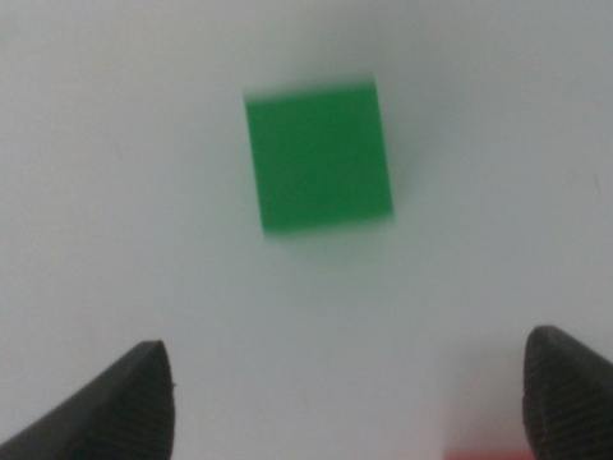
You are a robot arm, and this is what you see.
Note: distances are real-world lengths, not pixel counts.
**How far is the point at (494, 408) away from the point at (30, 354)? Roughly is fine. Write numbers in words.**
two hundred seven millimetres

**Find the green cube and give the pixel.**
(317, 156)

